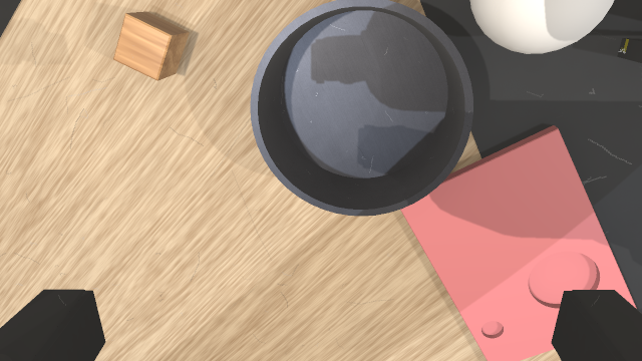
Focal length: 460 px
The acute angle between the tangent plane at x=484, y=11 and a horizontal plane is 69 deg.
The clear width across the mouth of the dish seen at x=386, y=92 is 11 cm.
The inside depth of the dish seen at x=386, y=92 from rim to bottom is 4 cm.
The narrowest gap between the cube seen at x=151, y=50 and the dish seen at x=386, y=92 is 6 cm.
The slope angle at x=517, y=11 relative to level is 37 deg.
